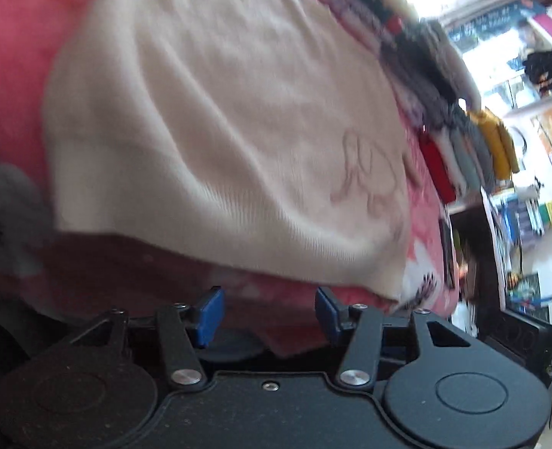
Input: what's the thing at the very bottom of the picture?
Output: A black gripper with blue fingertips
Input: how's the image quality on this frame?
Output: It's a bit soft and hazy, with blown-out bright light at the upper right.
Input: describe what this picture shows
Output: A black gripper with blue tips faces a cream knitted garment laid on a pink patterned cover, with piles of folded clothes and a cluttered room behind.
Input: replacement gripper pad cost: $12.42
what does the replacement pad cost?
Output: $12.42
Input: Tell me how far into the scene point 490,257 sits, measured from the camera. Use centimeters. Round it. Digits only.
Output: 102
Input: Is point 316,215 more remote from the camera than the cream knitted sweater @ 232,133?
Output: yes
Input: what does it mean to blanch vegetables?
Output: Boil briefly, then chill in ice water
